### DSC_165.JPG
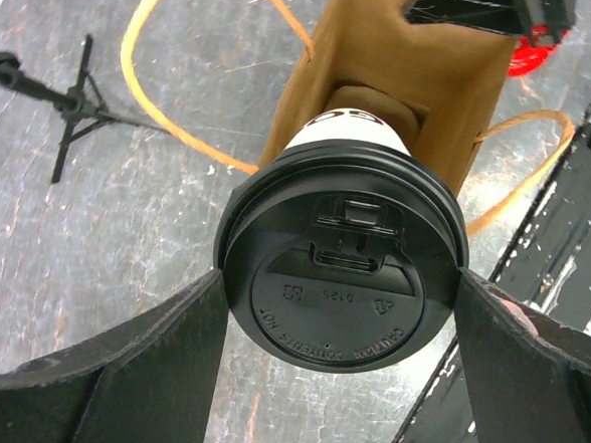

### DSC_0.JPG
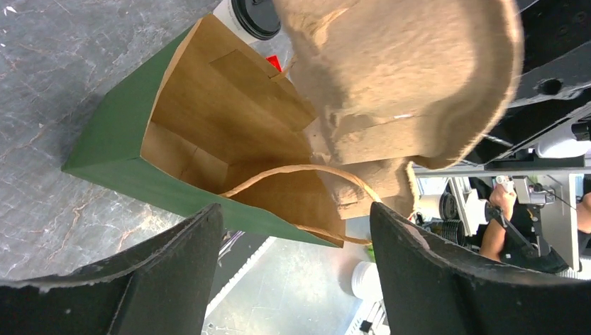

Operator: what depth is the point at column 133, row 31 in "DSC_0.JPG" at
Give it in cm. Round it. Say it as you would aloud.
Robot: forty-three centimetres
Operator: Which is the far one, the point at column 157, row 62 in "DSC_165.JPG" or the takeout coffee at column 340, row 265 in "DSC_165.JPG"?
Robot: the point at column 157, row 62 in "DSC_165.JPG"
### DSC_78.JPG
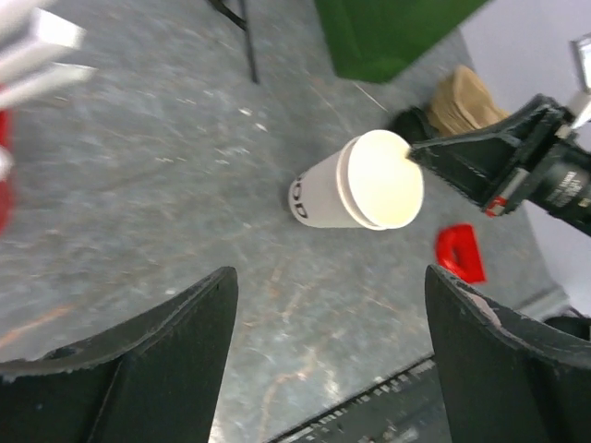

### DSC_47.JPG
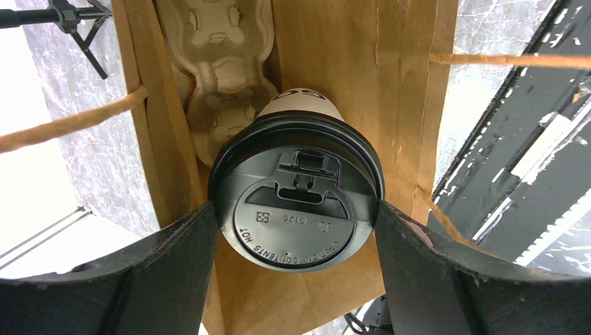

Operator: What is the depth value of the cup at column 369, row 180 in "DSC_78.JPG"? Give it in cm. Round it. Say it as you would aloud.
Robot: thirty-five centimetres
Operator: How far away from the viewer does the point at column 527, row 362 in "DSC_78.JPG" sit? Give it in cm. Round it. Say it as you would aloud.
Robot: six centimetres
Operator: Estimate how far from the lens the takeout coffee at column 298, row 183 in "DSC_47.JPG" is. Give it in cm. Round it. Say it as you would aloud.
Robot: thirteen centimetres
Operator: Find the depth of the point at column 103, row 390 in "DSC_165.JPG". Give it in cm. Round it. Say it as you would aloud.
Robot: seven centimetres
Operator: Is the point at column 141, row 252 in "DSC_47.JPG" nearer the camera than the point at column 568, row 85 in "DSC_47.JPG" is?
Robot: yep
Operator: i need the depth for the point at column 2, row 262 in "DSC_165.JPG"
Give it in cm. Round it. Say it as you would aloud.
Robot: sixty centimetres
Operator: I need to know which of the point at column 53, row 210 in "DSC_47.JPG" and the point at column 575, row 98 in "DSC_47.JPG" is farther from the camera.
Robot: the point at column 53, row 210 in "DSC_47.JPG"
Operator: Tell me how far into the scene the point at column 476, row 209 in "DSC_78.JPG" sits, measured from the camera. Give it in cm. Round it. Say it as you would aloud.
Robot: sixty-nine centimetres
